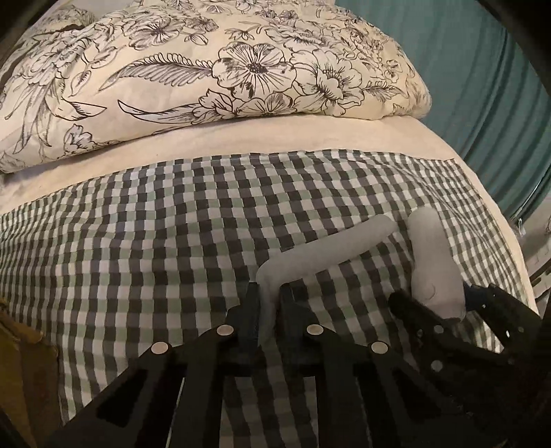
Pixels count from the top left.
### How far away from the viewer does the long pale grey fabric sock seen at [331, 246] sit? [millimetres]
~144 millimetres

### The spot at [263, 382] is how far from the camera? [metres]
~0.099 metres

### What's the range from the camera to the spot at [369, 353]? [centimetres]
~6.4 centimetres

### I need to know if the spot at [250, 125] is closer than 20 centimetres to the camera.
No

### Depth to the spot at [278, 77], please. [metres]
~0.208 metres

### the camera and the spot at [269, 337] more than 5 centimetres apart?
Yes

